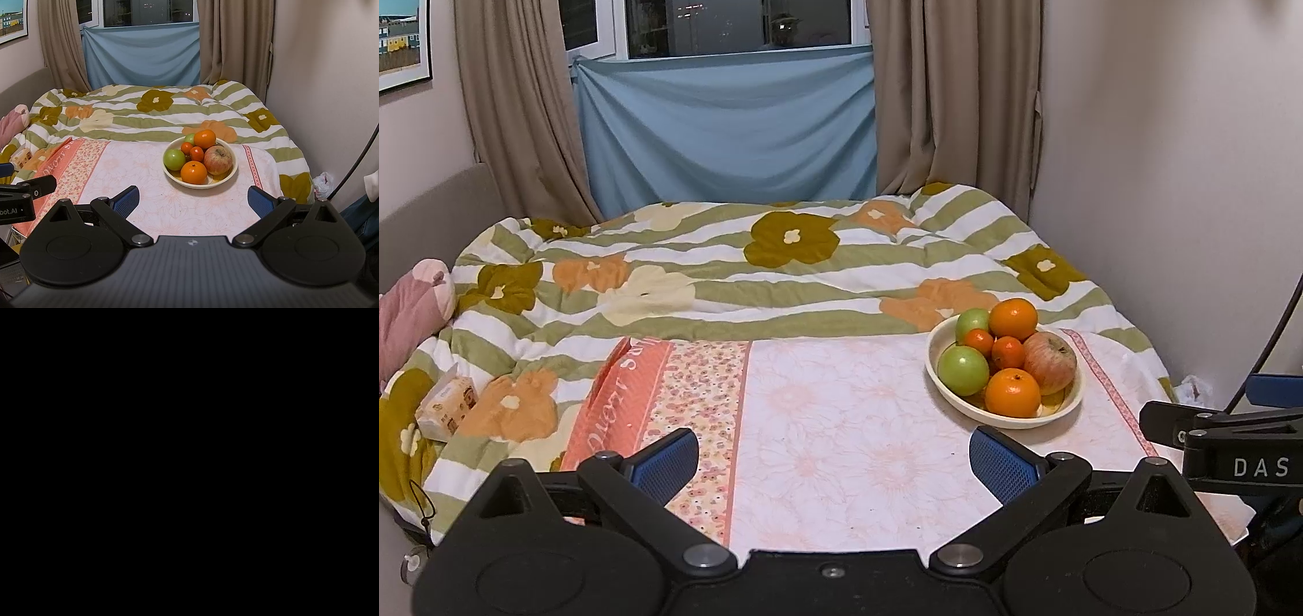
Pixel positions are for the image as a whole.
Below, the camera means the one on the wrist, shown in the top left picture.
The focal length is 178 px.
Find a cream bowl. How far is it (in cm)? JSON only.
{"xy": [226, 178], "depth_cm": 39.8}
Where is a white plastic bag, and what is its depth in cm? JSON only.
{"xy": [323, 181], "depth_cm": 73.2}
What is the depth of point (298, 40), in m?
0.872
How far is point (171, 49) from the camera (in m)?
1.438
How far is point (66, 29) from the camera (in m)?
1.011
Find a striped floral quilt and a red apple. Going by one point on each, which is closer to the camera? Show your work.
Striped floral quilt: pixel (154, 114), depth ≈ 104.3 cm
Red apple: pixel (218, 160), depth ≈ 40.5 cm
Compare the depths: 40.5 < 104.3
Answer: red apple
